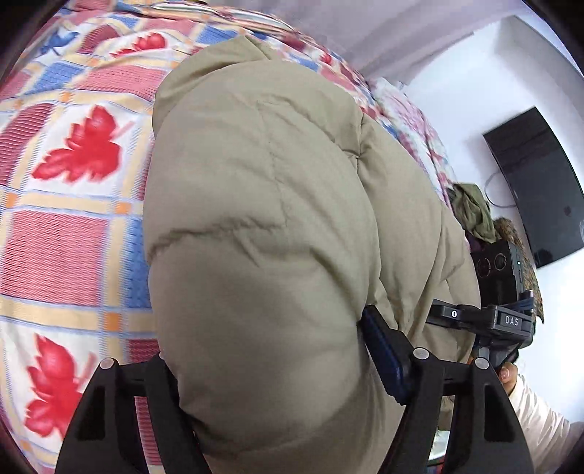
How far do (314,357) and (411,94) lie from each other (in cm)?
161.3

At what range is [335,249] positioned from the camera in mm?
87

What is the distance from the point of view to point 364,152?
0.374ft

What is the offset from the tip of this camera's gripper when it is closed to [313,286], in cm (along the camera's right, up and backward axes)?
(0.8, 2.1, 4.9)

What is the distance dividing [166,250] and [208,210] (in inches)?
0.84

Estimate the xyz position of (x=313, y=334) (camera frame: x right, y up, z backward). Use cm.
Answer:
(0.7, -3.1, -7.8)

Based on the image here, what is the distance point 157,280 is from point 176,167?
0.043 metres

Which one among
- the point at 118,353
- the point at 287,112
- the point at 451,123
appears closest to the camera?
the point at 287,112

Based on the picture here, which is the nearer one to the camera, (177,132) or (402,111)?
(177,132)

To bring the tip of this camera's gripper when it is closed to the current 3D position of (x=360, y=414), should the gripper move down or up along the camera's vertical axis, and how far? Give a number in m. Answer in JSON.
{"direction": "down", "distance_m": 0.046}

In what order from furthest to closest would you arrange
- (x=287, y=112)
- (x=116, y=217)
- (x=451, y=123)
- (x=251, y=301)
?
(x=451, y=123), (x=116, y=217), (x=287, y=112), (x=251, y=301)

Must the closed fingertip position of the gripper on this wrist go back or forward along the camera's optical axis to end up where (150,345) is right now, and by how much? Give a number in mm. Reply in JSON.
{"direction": "forward", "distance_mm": 38}

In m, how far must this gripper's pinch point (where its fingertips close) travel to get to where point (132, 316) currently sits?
0.162

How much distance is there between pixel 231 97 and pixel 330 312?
0.103 meters

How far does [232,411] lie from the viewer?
62mm

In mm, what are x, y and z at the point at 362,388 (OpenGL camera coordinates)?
(33, -66, -89)

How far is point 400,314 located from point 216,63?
17.0 cm

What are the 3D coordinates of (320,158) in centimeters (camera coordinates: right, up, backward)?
(1.2, 4.1, -9.6)

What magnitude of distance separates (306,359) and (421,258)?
0.291 ft

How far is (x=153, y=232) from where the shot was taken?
0.230ft

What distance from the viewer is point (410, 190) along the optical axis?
0.401 feet

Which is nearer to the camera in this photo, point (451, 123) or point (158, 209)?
point (158, 209)

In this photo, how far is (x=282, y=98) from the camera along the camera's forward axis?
0.302 feet

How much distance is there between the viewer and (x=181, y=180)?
0.072 metres

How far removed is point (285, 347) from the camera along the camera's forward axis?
0.236ft

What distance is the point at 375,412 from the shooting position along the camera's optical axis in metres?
0.089
